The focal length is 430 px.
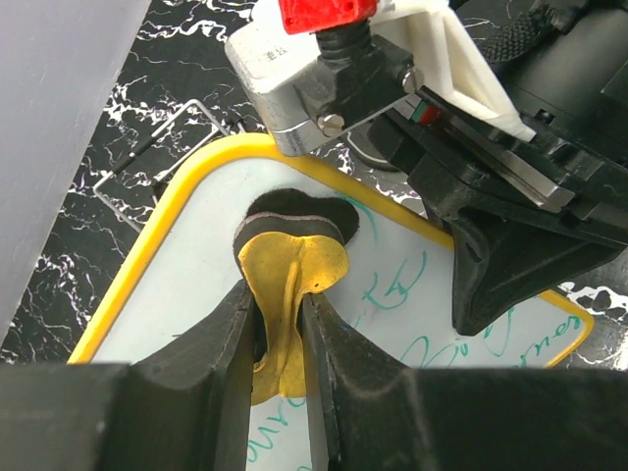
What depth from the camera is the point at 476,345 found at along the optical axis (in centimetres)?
22.4

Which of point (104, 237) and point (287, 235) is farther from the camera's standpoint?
point (104, 237)

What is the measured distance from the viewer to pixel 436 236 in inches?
6.76

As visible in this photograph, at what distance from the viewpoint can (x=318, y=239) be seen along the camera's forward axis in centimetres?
12.8

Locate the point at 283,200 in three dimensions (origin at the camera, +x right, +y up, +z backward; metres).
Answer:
(-0.010, 0.011, -0.136)

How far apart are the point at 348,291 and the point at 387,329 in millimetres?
34

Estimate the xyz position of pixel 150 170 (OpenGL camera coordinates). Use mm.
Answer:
(-225, 90, -568)

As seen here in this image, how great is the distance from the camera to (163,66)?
60.1 cm

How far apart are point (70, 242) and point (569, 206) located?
64.2 cm

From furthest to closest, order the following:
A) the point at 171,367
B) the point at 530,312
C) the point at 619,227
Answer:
the point at 530,312 → the point at 619,227 → the point at 171,367

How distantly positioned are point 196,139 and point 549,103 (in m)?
0.478

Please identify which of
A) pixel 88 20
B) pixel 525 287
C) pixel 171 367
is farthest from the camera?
pixel 88 20

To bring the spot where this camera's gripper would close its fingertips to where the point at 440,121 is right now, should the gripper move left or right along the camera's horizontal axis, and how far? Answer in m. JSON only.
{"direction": "right", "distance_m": 0.053}

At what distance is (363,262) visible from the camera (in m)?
0.165

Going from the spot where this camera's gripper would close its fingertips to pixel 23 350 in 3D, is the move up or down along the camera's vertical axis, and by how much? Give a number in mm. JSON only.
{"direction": "down", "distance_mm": 154}

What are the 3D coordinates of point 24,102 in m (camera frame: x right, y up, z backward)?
(-0.391, 0.180, -0.542)

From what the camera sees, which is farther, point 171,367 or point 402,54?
point 402,54

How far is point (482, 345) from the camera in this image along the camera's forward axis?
0.743 feet

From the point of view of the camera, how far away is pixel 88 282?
57.1 centimetres

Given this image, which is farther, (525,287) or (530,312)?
(530,312)

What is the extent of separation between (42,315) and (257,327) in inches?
24.12

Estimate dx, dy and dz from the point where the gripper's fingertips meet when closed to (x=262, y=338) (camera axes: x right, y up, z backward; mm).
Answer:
(-3, -13, 18)

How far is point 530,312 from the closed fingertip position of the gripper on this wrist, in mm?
151

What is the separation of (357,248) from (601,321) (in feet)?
0.916

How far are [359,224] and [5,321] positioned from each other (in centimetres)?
69.3

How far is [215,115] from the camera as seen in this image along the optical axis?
541 millimetres

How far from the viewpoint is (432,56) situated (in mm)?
99
